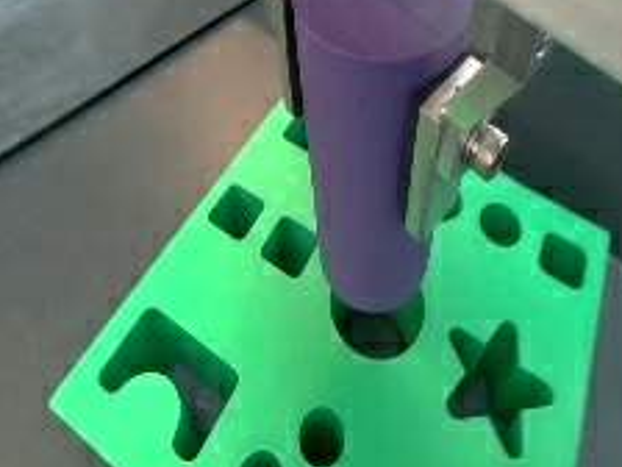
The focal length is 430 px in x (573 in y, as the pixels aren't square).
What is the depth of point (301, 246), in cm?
27.5
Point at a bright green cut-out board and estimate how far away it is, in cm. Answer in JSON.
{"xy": [509, 318], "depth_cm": 23.9}
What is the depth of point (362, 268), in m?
0.168
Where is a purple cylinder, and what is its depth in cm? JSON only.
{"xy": [379, 20], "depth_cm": 11.7}
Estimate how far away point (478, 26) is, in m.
0.107
